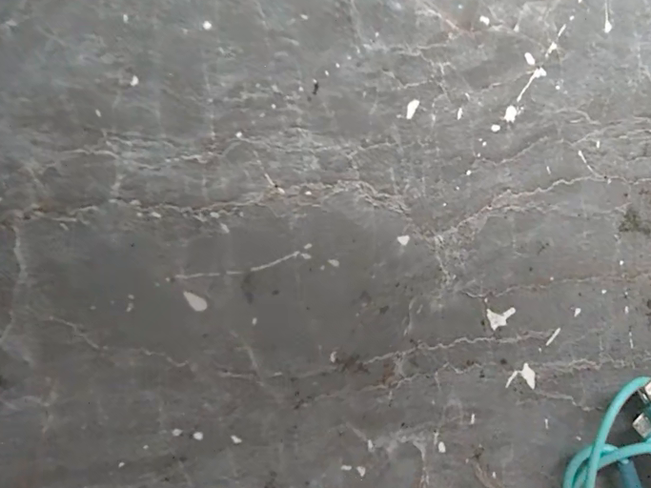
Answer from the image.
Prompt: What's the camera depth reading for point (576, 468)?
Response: 22.7 cm

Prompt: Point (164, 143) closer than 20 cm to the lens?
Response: no

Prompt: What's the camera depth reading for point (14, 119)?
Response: 25.0 cm

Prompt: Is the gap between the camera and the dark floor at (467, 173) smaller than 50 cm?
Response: yes

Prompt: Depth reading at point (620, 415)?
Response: 23.4 cm

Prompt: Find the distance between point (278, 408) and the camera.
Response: 24.9 cm

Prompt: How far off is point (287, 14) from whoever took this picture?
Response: 23.6 cm

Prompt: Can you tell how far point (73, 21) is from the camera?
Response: 24.5 cm

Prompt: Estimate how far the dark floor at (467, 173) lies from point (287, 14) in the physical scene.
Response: 8.3 cm

